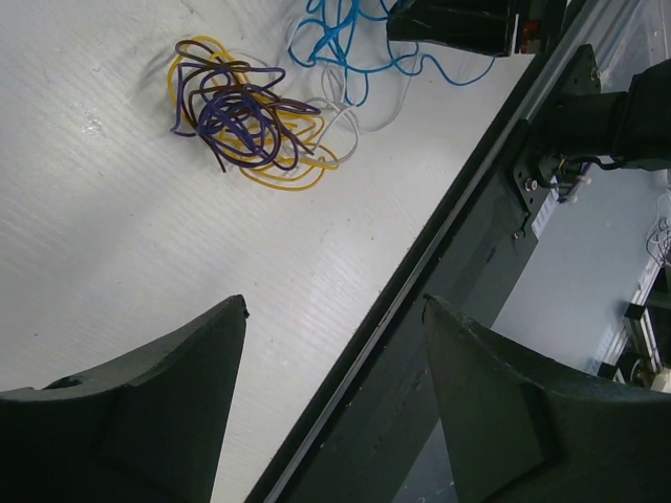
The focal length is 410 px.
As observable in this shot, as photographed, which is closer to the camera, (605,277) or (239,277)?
(239,277)

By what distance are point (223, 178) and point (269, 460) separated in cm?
20.8

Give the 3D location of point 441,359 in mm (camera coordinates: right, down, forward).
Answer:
(31, 31, 123)

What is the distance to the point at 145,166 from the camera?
0.215m

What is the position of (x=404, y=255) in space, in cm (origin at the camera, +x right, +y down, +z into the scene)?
(5.6, -0.2, 35.1)

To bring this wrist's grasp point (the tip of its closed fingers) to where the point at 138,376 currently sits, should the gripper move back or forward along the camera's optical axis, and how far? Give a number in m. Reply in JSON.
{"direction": "back", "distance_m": 0.072}

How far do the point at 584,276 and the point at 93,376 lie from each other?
650mm

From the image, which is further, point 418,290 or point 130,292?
point 418,290

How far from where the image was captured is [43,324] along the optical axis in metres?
0.200

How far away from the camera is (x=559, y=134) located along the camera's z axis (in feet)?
1.408

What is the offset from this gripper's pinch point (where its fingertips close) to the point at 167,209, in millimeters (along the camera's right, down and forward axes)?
(-92, -44, 76)

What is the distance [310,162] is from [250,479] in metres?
0.229

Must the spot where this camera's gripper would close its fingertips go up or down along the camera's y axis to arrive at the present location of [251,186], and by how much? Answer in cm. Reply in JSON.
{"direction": "up", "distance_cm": 6.1}

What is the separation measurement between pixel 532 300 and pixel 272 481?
36.5cm

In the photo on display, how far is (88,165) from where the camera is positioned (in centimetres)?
19.9

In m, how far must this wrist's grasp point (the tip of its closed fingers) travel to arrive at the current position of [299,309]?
0.149

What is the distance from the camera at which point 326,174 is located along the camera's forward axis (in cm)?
28.6

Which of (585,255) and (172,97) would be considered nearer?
(172,97)

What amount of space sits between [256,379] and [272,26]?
0.225 meters

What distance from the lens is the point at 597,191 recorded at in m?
0.560

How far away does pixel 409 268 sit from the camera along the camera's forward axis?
0.359m

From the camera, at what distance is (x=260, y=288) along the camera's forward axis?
10.70 inches

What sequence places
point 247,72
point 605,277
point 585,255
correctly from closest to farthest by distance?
point 247,72 → point 585,255 → point 605,277

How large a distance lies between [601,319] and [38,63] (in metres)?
0.768

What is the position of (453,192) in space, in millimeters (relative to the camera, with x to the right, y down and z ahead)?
(106, -60, 378)

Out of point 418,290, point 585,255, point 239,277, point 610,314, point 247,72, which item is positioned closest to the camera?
point 247,72

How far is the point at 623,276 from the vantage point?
69.2 centimetres
